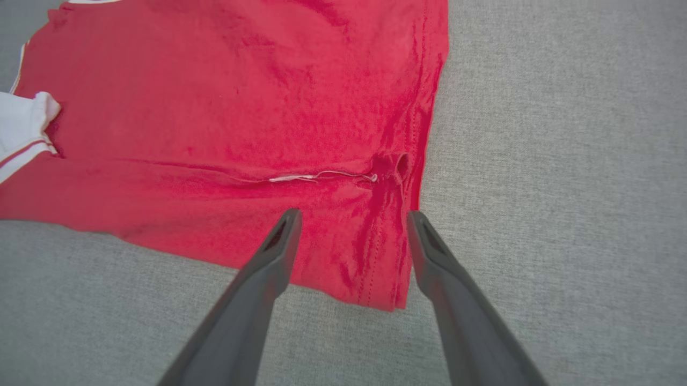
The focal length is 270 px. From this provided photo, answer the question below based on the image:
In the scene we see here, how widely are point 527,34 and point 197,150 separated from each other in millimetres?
253

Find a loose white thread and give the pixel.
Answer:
(313, 177)

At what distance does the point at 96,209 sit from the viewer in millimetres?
189

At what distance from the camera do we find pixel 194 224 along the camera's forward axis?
0.174 metres

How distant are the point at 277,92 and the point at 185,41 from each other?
112 millimetres

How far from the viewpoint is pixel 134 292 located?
0.173m

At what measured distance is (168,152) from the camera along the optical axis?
0.193 metres

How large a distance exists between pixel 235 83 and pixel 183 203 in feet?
0.324

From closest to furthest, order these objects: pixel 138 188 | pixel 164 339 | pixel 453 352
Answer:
pixel 453 352
pixel 164 339
pixel 138 188

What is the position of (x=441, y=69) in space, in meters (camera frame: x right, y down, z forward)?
(0.070, -0.086, 0.183)

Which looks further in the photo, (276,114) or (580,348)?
(276,114)

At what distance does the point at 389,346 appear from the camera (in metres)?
0.141

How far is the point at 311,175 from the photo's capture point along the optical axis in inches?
6.63

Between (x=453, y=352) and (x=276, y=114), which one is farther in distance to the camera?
(x=276, y=114)

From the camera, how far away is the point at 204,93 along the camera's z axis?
20.5 centimetres

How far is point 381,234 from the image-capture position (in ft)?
0.493

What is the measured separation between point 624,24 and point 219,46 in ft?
1.028

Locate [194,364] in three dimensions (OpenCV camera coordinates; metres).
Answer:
(-0.030, 0.035, 0.052)
